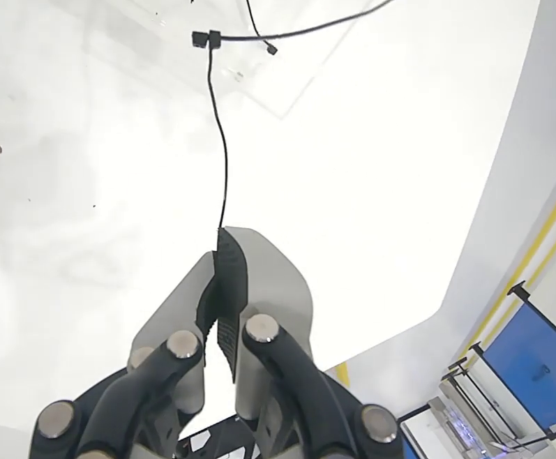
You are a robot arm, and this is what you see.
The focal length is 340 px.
Say the depth of the white worktop @ (387, 178).
Answer: approx. 316 mm
How much farther off is the surface at (363, 213) than the surface at (111, 403)?
Answer: approx. 274 mm
closer to camera: the surface at (187, 31) or the surface at (149, 363)?
Answer: the surface at (149, 363)
